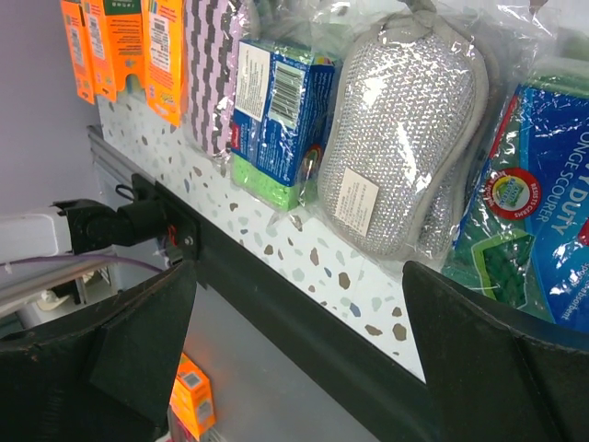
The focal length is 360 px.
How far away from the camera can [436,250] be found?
218 mm

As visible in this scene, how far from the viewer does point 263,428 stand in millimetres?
597

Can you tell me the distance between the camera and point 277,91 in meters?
0.257

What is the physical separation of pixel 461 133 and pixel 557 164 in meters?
0.048

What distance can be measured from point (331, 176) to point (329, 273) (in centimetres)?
14.4

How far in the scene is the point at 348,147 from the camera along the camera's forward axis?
23.8 cm

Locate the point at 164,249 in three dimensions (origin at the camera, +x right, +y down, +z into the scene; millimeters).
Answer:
(-240, 39, 631)

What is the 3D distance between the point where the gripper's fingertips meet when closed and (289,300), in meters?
0.291

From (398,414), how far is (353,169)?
266 mm

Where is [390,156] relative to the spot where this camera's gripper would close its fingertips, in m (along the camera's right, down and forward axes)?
(0.054, -0.060, 0.066)

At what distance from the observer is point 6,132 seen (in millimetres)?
621

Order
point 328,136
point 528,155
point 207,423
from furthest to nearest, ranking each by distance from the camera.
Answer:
1. point 207,423
2. point 328,136
3. point 528,155

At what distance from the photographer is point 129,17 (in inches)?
17.46

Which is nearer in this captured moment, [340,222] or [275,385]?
[340,222]

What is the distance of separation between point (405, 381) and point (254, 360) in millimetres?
263

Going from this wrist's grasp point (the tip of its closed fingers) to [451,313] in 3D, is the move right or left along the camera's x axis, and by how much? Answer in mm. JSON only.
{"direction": "right", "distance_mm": 43}

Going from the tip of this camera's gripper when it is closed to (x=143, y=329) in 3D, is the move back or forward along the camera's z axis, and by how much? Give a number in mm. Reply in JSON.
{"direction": "back", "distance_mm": 50}

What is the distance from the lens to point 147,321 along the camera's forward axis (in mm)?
102

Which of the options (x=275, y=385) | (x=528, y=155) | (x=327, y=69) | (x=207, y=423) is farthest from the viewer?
(x=207, y=423)

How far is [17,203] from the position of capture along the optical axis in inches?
26.81

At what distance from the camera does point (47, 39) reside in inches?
23.48

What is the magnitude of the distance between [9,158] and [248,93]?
606mm

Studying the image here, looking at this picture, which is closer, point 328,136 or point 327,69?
point 327,69

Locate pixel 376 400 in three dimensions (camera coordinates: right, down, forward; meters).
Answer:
(0.079, 0.182, 0.378)

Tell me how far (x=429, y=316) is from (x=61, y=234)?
48.0 centimetres

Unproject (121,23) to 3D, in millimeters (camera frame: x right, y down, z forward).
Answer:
(-223, -251, 442)

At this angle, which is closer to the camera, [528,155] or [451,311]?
[451,311]
